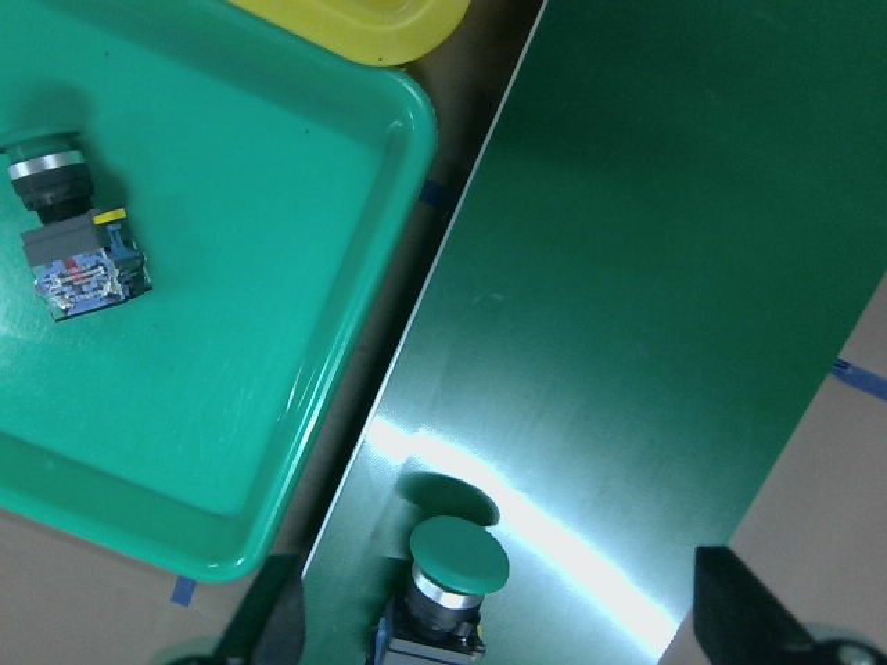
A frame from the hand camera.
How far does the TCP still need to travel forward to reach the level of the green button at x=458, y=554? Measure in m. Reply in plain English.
The approach depth from the fingertips to the green button at x=458, y=554 is about 0.080 meters.
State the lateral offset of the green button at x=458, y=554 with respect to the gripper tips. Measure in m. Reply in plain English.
The TCP must translate sideways to align with the green button at x=458, y=554, by 0.008 meters left.
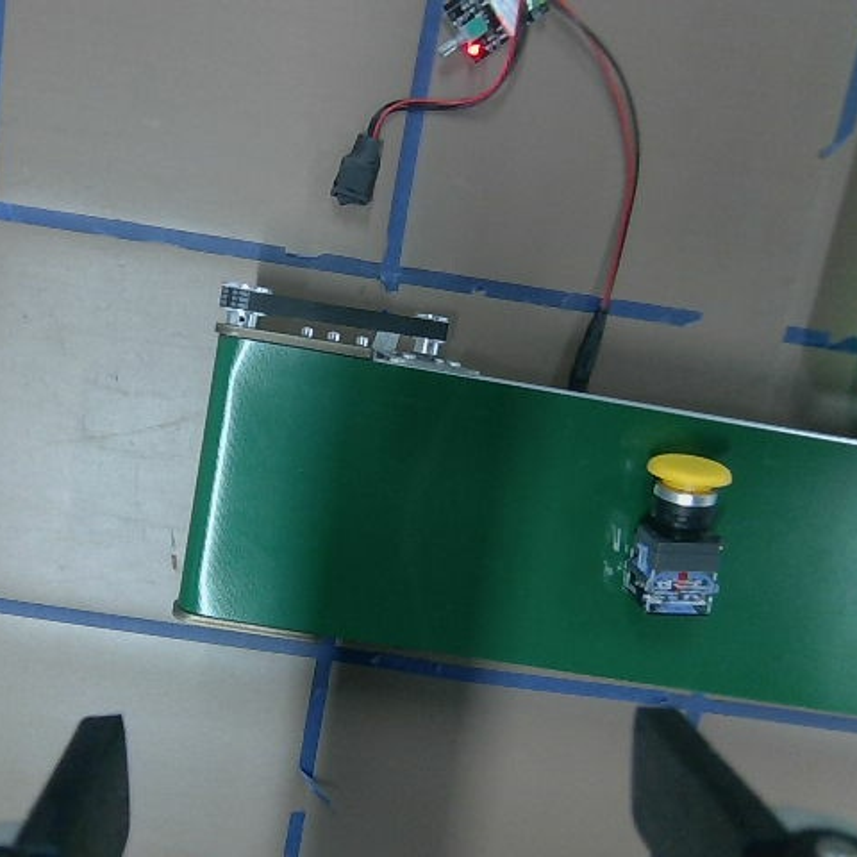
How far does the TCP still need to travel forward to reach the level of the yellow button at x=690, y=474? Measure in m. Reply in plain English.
The approach depth from the fingertips to the yellow button at x=690, y=474 is about 0.261 meters.
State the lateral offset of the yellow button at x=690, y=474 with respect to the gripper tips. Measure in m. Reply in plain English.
The TCP must translate sideways to align with the yellow button at x=690, y=474, by 0.178 meters right.
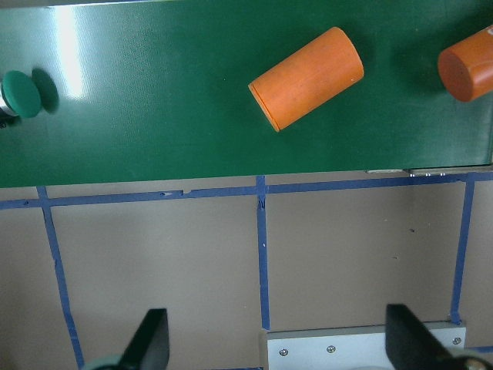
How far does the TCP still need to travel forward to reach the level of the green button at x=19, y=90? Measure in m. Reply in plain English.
The approach depth from the fingertips to the green button at x=19, y=90 is about 0.139 meters.
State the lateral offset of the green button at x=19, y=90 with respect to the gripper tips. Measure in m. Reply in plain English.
The TCP must translate sideways to align with the green button at x=19, y=90, by 0.195 meters left.
